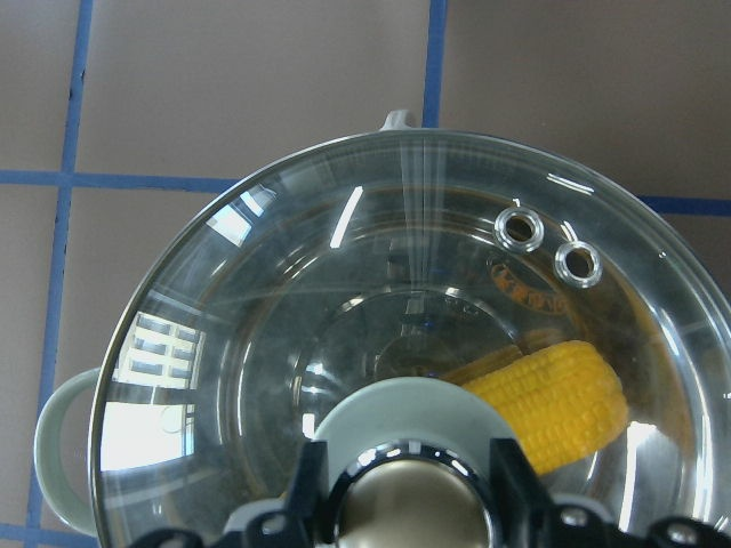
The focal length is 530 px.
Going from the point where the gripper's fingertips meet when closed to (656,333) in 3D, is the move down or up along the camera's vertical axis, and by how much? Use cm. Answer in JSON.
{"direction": "up", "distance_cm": 3.5}

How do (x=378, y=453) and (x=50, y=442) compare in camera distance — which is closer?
(x=378, y=453)

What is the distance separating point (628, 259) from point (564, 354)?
5.0 cm

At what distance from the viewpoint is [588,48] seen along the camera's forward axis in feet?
1.055

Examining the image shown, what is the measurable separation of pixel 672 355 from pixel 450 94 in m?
0.203

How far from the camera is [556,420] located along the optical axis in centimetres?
21.9

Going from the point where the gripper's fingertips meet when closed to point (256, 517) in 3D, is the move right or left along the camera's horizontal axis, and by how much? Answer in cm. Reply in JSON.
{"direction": "left", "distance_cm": 3.5}

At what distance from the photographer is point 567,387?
22.1 cm

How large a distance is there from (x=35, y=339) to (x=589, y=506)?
36.1 cm

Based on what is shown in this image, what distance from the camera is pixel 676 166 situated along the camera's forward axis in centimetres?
31.2

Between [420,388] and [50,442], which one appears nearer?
[420,388]

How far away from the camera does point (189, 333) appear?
0.234 metres

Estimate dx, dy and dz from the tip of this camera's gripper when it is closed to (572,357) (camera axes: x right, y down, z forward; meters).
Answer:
(0.076, -0.022, 0.069)

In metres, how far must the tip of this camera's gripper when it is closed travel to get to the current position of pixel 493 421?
0.030

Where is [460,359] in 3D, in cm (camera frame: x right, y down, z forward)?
(4.9, 4.9, 29.3)

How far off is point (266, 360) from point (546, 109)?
223 mm

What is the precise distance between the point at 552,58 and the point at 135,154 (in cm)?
27.5

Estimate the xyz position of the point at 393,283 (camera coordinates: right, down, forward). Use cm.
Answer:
(1.1, 0.7, 28.6)

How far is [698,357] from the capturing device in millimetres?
190

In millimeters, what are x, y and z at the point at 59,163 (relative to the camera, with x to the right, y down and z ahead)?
(-212, -73, 357)

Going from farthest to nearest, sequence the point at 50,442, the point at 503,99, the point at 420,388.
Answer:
the point at 503,99
the point at 50,442
the point at 420,388

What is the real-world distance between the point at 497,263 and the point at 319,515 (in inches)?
6.59

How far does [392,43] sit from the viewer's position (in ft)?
1.102

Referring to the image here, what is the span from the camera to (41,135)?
0.360 metres

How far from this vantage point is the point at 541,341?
27.8 centimetres

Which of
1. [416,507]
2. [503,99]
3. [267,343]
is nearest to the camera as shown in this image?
[416,507]

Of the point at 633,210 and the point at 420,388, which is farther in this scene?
the point at 633,210
